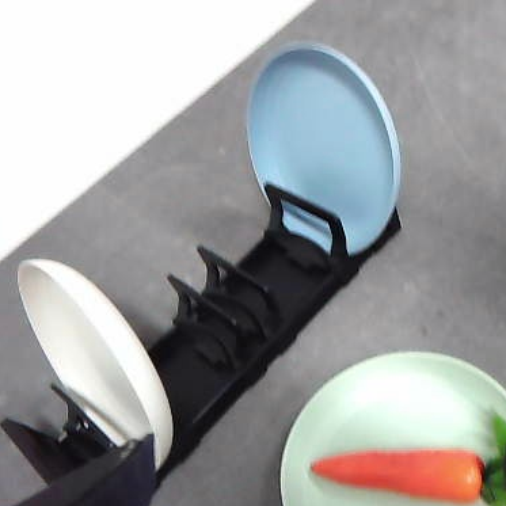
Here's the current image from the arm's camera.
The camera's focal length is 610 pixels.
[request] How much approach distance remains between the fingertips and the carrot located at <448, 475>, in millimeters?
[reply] 271 millimeters
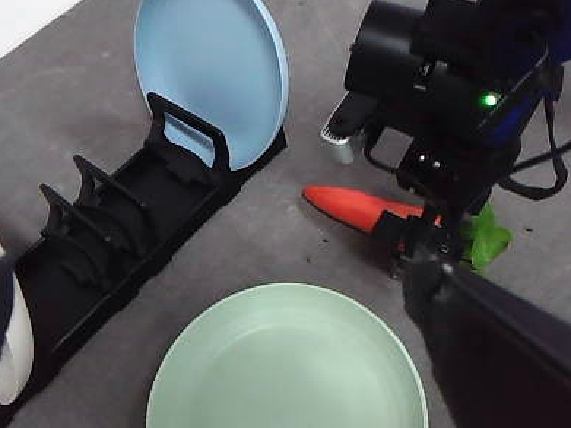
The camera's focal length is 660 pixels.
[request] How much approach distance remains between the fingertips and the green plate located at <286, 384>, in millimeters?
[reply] 290 millimeters
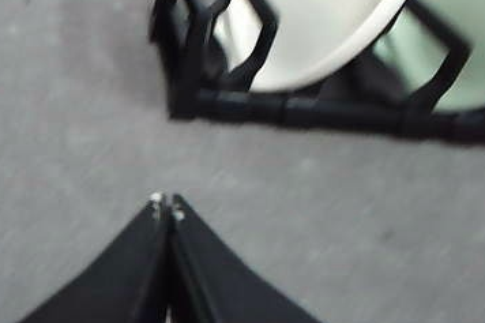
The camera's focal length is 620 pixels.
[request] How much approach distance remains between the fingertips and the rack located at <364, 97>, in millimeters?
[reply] 319 millimeters
